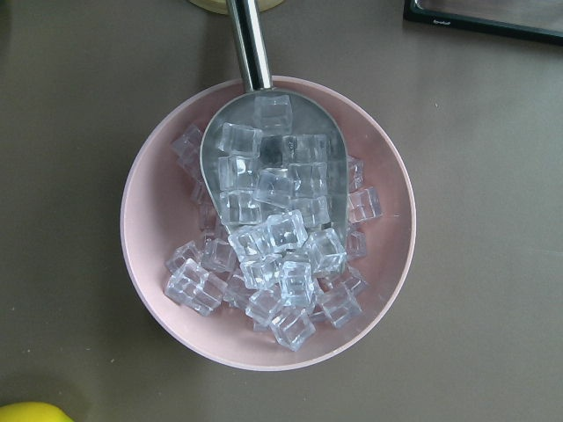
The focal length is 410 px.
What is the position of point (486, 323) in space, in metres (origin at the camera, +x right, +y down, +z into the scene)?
(0.195, 0.108, 0.388)

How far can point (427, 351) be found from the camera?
1.261ft

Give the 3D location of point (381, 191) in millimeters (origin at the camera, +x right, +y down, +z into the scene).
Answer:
(77, -14, 319)

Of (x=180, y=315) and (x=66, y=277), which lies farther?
(x=66, y=277)

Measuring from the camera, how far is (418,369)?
0.384m

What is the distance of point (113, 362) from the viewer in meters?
0.365

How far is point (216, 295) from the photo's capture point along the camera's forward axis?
0.311m

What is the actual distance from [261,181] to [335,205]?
0.056 metres

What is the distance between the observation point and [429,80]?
14.95 inches

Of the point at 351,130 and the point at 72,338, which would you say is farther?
the point at 72,338

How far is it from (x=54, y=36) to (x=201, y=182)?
189 millimetres

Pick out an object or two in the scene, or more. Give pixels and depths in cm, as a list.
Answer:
- ice bowl [131,201]: 27.2 cm

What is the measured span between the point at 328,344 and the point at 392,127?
0.678 ft

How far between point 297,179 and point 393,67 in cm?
17.1

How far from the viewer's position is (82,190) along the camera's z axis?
360 millimetres

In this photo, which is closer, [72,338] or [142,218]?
[142,218]

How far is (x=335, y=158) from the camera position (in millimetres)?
284

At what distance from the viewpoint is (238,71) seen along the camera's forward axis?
368 millimetres
